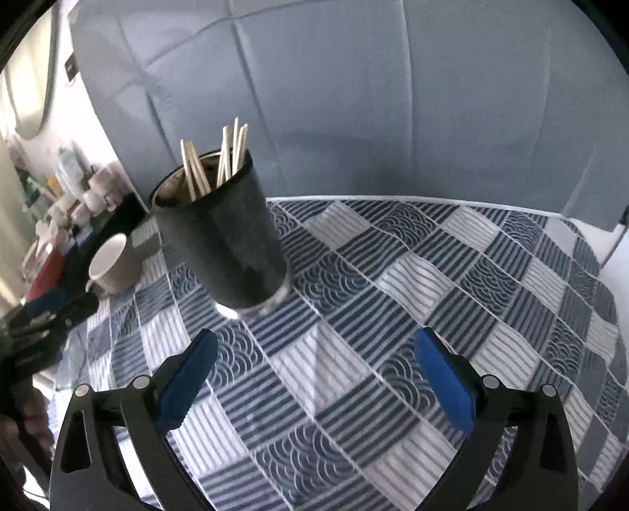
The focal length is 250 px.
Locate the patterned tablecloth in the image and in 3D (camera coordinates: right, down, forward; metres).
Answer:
(393, 315), at (0.086, 0.065, 0.252)

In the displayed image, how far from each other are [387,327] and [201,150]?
1.287 feet

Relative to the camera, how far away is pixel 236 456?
0.558 ft

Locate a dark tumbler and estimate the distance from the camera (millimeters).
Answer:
(224, 236), 195 millimeters

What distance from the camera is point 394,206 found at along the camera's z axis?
1.207 ft

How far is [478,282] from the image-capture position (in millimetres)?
258

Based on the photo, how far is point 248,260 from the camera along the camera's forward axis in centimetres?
22.5

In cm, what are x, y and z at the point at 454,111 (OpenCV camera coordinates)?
(18.3, -19.0, 24.1)

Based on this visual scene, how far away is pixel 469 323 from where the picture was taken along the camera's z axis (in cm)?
22.7

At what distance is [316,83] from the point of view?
0.844ft

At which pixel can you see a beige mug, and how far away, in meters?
(112, 268), 0.291 meters

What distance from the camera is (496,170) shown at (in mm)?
285

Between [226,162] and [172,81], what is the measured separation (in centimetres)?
22.6

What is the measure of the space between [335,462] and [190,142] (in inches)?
13.71

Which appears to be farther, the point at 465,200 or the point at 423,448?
the point at 465,200

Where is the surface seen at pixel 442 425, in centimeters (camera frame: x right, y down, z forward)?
(11.9, 15.7, 16.4)

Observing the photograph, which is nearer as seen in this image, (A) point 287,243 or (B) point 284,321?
(B) point 284,321

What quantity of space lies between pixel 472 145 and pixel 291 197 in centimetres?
30.9

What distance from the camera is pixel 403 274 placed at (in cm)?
28.2
